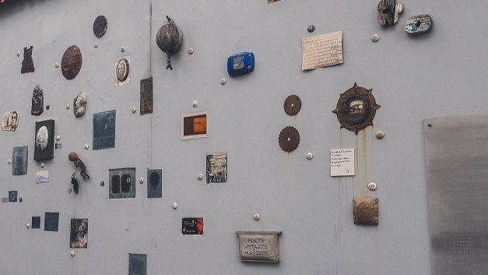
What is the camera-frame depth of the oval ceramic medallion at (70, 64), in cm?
564.8
